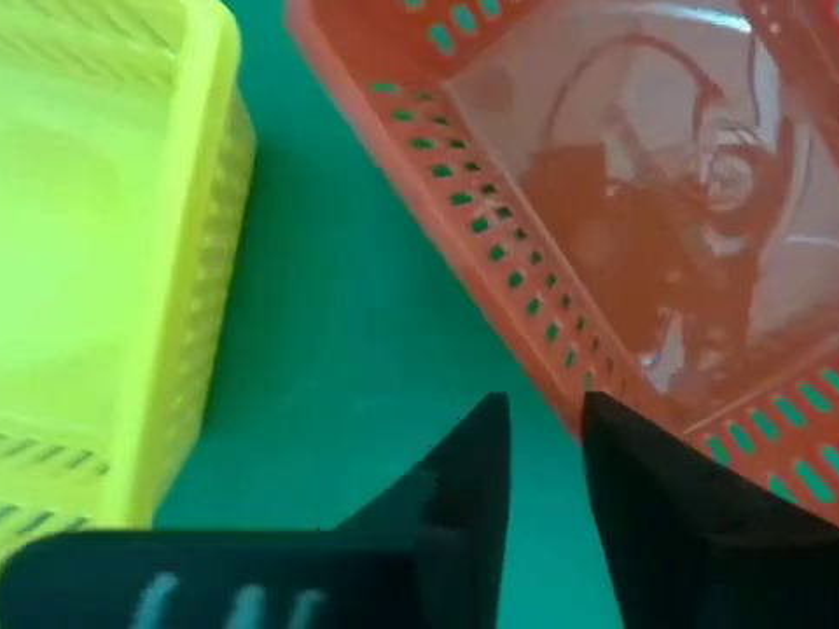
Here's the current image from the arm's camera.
- To set a sponge in the same half of the image as the part of the yellow basket at pixel <93, 137>, should the robot put it in the left or right half?
- left
- If something struck the red basket at pixel <722, 189> on its left as seen in the photo, would the red basket at pixel <722, 189> move toward the middle or the edge of the frame?
- the edge
